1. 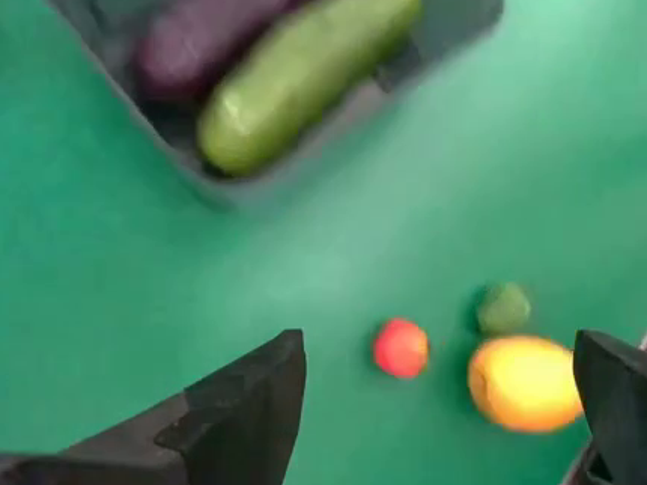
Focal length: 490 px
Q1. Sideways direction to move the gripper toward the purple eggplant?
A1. Left

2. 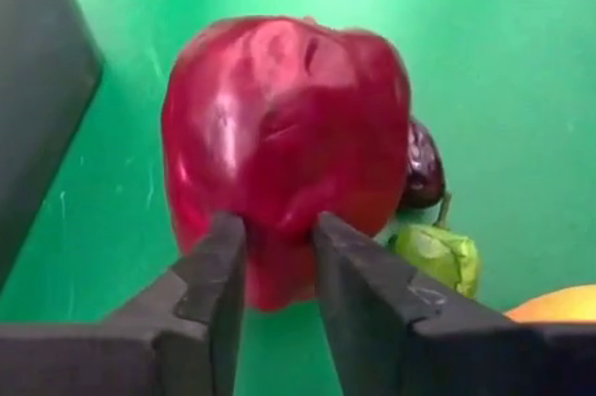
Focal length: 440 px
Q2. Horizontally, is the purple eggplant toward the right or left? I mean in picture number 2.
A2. Right

